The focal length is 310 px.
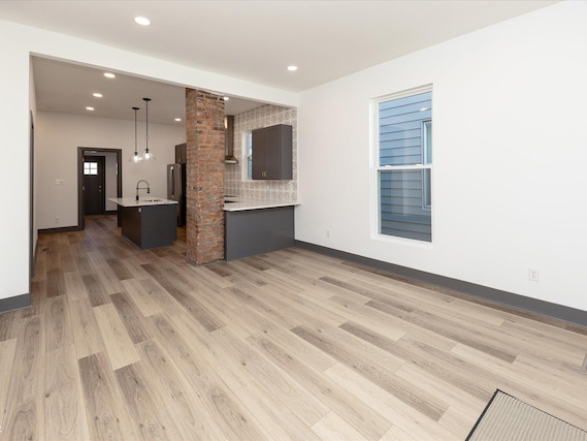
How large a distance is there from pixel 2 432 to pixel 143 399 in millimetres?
628

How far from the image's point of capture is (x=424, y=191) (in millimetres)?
3925

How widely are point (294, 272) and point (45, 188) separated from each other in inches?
254

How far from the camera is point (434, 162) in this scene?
3.65 metres

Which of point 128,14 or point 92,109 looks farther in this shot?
point 92,109

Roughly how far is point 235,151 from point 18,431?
20.9ft

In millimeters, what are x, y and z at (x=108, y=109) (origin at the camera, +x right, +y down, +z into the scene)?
(-4105, -2451, 6756)

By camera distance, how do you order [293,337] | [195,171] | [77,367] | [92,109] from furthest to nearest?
[92,109]
[195,171]
[293,337]
[77,367]

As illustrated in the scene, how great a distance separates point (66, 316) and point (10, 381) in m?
0.98

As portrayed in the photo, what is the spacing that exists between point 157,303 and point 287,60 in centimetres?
326

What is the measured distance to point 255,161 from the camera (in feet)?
19.4

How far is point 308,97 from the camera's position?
5.20 meters

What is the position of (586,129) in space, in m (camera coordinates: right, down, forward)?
(2.42, -0.75, 2.65)

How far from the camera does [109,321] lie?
2.68 m

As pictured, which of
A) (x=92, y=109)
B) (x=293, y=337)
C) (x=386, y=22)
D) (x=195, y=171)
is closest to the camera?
(x=293, y=337)

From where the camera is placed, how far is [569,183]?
2743 millimetres

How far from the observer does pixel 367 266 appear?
4439 mm

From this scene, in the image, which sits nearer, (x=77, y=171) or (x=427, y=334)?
(x=427, y=334)

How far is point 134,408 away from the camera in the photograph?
1.66 metres

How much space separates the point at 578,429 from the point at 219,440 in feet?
5.90

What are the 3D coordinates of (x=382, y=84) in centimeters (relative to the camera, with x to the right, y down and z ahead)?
(115, -178, 409)

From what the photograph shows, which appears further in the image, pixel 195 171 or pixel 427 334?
pixel 195 171

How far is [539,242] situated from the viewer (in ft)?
9.62
